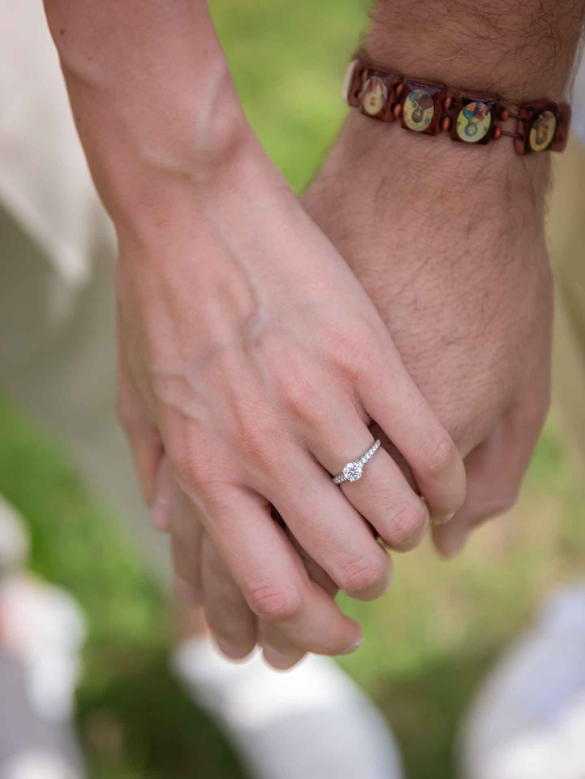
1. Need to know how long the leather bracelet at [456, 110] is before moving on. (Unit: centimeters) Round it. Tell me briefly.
Looks like 7 centimetres.
